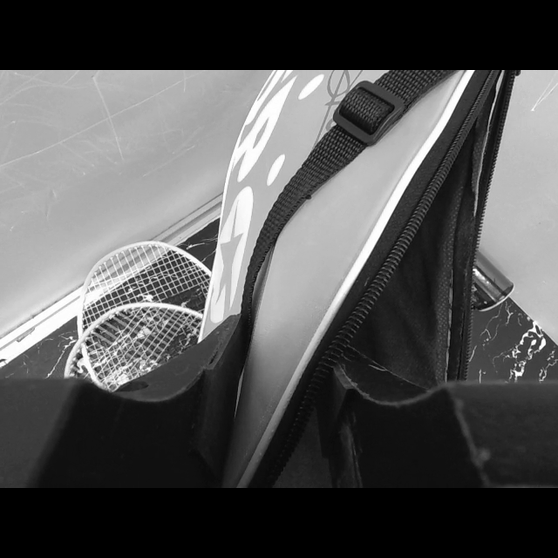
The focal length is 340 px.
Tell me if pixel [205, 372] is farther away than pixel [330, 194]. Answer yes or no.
no
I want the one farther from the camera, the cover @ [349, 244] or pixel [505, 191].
pixel [505, 191]
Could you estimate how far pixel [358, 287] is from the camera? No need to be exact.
roughly 9 centimeters
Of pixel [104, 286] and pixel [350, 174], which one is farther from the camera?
pixel [104, 286]
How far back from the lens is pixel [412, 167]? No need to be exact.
roughly 9 centimeters
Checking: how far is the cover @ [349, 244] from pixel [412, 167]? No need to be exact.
roughly 3 centimeters
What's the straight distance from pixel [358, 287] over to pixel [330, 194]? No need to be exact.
roughly 3 centimeters
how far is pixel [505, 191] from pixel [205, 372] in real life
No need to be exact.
roughly 57 centimeters
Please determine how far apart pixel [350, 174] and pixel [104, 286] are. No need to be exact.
roughly 44 centimeters
